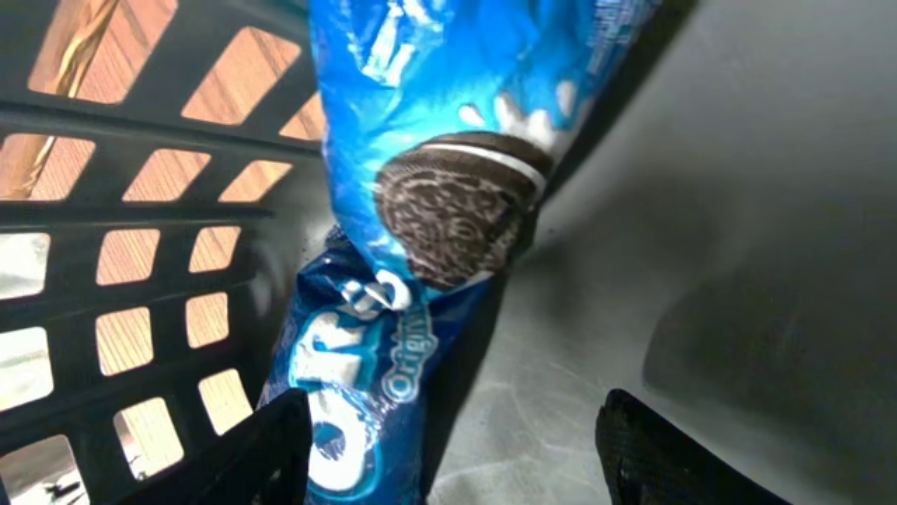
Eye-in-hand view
| gripper-frame up/down to the blue packet seen at 463,82 | 2.6 inches up |
| TCP lateral offset to the blue packet seen at 463,82 | 0.1 inches to the right |
